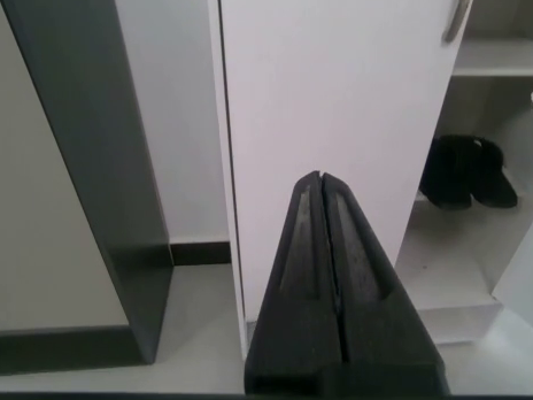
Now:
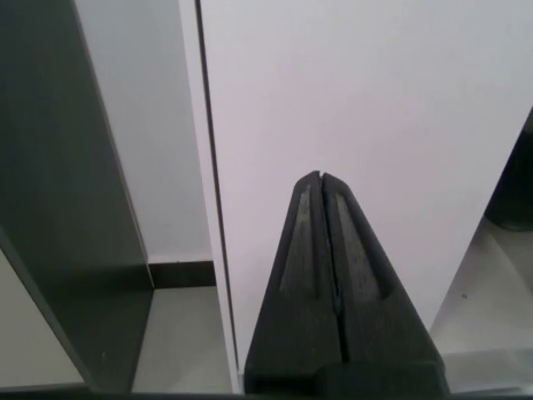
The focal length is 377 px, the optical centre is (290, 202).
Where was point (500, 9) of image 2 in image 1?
[410, 62]
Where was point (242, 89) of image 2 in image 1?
[250, 111]
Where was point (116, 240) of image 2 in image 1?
[148, 222]
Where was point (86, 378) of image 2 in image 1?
[130, 324]
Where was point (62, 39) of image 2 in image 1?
[115, 70]
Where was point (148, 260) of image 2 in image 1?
[170, 240]
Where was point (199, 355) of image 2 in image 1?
[212, 318]
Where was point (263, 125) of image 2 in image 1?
[263, 134]
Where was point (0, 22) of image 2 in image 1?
[85, 64]
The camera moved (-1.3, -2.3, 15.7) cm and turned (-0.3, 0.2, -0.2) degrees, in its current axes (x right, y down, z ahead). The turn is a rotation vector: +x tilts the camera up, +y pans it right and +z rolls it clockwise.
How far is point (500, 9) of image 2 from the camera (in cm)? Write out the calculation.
Match in image 1: (410, 62)
Lens distortion: small
Corrected for the turn = (410, 62) rotated by (0.3, -0.2, 0.2) degrees = (409, 60)
Parallax in x = 409 - 500 = -91 px
Pixels from centre = 409 - 290 = 119 px
Depth = (focal length * move right - pixels from centre * move ahead) / parallax = (377 * (-1.3) - 119 * 15.7) / (-91) = (-490.1 - 1868.3) / (-91) = -2358.4 / (-91) = 25.9 cm
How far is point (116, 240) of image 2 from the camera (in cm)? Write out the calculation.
Match in image 1: (148, 222)
Lens distortion: small
Corrected for the turn = (148, 222) rotated by (0.3, -0.2, 0.2) degrees = (146, 220)
Parallax in x = 146 - 116 = 30 px
Pixels from centre = 146 - 290 = -144 px
Depth = (focal length * move right - pixels from centre * move ahead) / parallax = (377 * (-1.3) - (-144) * 15.7) / 30 = (-490.1 - (-2260.8)) / 30 = 1770.7 / 30 = 59.0 cm
